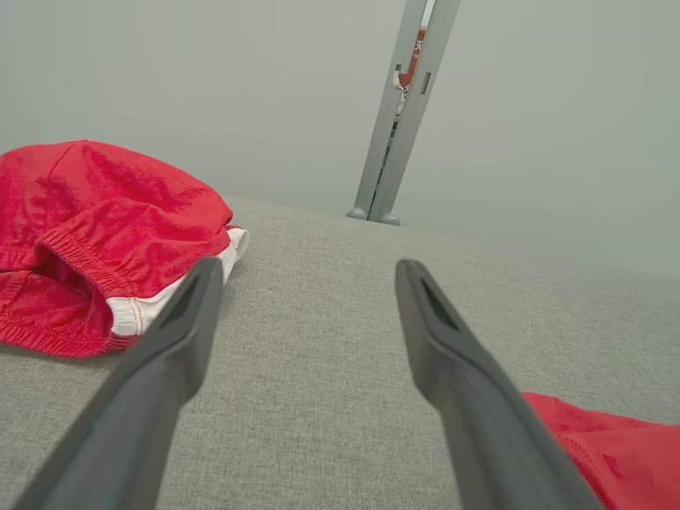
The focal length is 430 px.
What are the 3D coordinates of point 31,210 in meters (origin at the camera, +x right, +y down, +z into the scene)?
(-0.204, -0.029, 0.262)

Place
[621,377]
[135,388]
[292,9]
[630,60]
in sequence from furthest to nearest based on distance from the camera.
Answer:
[630,60] → [292,9] → [621,377] → [135,388]

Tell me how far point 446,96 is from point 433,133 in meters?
0.06

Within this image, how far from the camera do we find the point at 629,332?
39.8 centimetres

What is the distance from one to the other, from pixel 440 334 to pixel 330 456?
17.1 cm

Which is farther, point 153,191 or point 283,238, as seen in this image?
point 283,238

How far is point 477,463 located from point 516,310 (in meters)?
0.34

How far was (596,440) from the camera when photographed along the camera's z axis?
0.23m

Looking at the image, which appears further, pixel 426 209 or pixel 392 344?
pixel 426 209

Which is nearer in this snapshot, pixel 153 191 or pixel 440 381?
pixel 440 381

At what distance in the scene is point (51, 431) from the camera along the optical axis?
0.657 feet

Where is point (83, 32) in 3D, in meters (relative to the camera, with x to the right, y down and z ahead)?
(-0.409, -0.357, 0.636)

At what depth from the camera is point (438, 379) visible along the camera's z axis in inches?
3.27

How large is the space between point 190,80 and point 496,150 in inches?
21.62

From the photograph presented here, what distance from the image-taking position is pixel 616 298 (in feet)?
1.50

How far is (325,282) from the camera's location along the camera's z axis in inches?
13.90

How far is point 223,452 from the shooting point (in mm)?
215

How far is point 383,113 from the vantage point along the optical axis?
0.75 metres

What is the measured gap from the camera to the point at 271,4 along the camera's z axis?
648 mm

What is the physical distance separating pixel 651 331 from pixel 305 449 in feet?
1.15

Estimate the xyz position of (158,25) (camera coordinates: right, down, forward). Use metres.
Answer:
(-0.286, -0.364, 0.644)

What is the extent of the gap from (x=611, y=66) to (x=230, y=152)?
655mm

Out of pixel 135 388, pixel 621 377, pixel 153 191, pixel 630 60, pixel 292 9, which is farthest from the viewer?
pixel 630 60
